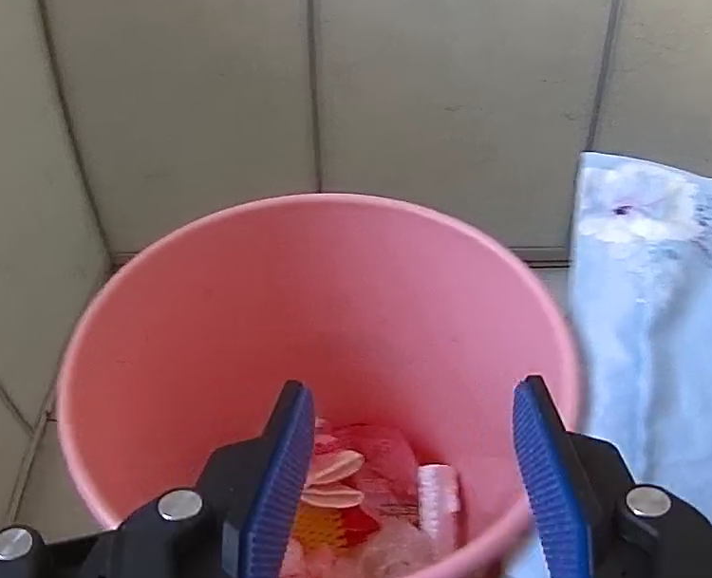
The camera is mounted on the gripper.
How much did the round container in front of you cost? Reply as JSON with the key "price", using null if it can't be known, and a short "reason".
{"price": null, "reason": "The photo doesn't show what it cost."}
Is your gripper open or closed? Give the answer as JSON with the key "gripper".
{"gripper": "open"}
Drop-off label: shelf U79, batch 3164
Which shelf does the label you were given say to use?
Shelf U79
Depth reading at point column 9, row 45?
59.9 centimetres
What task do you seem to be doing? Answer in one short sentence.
I seem to be dropping something into a bin or reaching into it.
